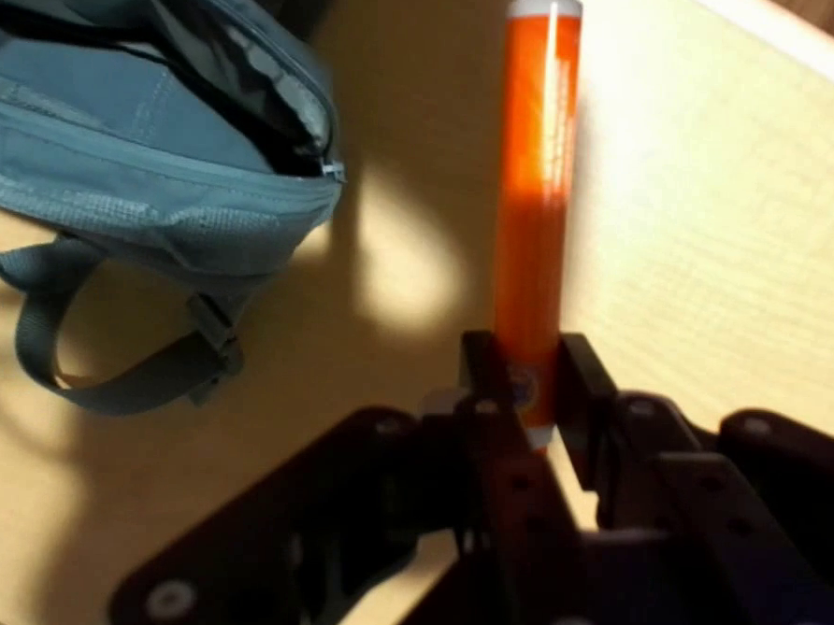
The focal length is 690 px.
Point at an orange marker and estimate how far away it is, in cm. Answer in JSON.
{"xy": [544, 9], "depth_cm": 14.3}
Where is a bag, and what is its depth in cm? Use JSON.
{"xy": [91, 93], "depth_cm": 35.8}
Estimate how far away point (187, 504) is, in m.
0.395
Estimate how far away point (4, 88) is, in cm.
35.6
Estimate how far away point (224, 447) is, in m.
0.390
